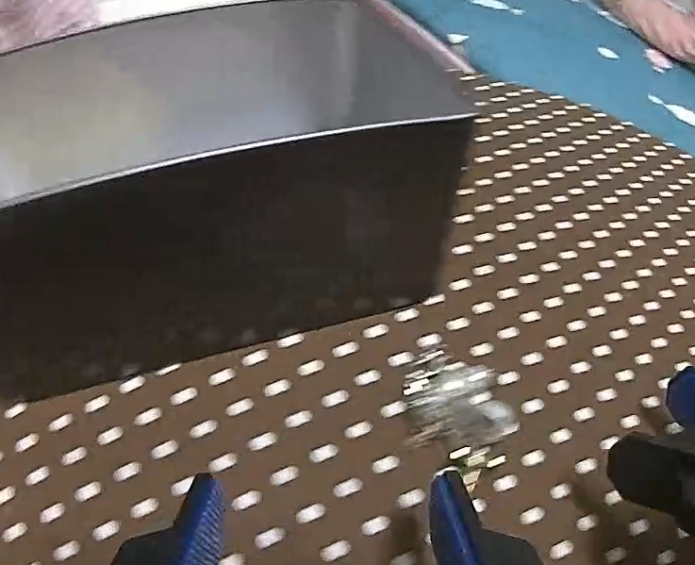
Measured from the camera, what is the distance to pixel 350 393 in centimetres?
16.2

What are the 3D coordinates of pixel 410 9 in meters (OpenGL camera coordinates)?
(0.137, 0.590, -1.159)

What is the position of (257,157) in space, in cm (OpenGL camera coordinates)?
(-1.9, 2.7, -12.4)

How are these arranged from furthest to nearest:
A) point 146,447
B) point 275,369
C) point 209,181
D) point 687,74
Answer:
point 687,74 > point 275,369 > point 146,447 > point 209,181

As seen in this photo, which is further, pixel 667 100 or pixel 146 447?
pixel 667 100

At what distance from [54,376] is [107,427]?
2.1cm

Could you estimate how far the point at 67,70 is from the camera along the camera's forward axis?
174 mm

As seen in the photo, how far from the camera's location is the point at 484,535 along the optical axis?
92 mm

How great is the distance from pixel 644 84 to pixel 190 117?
43.30 inches

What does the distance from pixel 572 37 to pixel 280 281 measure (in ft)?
4.044

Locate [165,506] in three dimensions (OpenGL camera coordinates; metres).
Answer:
(-0.046, -0.055, -0.134)

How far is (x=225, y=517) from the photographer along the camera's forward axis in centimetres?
13.4

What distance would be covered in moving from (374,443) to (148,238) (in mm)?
79

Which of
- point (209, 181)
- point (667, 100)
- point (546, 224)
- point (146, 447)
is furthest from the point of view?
point (667, 100)

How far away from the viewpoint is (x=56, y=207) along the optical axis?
11.2 cm

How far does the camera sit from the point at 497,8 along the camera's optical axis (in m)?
1.188

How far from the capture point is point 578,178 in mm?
245

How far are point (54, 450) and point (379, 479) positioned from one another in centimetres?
8.9

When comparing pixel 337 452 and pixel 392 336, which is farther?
pixel 392 336

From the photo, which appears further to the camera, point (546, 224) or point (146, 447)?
point (546, 224)

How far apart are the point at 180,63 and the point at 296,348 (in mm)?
109

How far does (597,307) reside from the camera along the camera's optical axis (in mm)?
193

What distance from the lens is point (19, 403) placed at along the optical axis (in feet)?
0.492
